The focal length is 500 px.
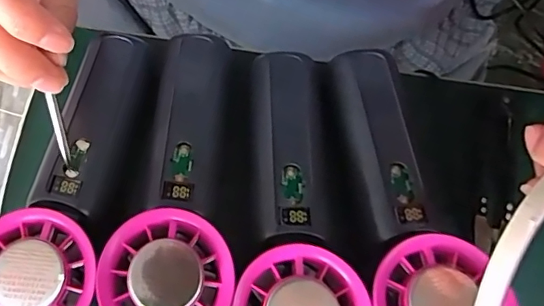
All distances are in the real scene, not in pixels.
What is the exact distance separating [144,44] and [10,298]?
14.0 cm

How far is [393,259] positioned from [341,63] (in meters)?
0.11

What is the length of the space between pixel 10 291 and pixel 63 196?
0.05m

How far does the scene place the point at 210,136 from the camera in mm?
250

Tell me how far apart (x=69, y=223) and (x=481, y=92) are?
0.23 metres

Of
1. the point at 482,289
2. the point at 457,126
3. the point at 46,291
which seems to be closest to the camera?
the point at 482,289

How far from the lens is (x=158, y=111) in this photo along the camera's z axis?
0.25 meters

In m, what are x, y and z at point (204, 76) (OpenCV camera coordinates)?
(-0.036, -0.041, 0.261)

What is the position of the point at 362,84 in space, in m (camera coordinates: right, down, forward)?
(0.046, -0.036, 0.270)

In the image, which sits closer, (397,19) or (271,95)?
(271,95)

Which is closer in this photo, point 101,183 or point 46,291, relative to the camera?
point 46,291

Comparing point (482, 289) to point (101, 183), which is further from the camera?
point (101, 183)

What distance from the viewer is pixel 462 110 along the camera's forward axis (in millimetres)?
301

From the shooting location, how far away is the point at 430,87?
0.31m

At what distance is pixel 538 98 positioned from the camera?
31.0 centimetres

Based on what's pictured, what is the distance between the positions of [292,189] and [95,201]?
0.310 feet

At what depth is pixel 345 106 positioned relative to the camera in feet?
0.89

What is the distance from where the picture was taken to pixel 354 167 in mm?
261

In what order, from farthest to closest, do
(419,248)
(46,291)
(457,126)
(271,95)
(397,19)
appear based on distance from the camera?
1. (397,19)
2. (457,126)
3. (271,95)
4. (419,248)
5. (46,291)

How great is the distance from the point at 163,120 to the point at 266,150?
5.4 cm

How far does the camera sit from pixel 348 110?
269 mm

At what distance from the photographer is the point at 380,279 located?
224 mm

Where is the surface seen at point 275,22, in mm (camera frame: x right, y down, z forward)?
(1, -88, 335)
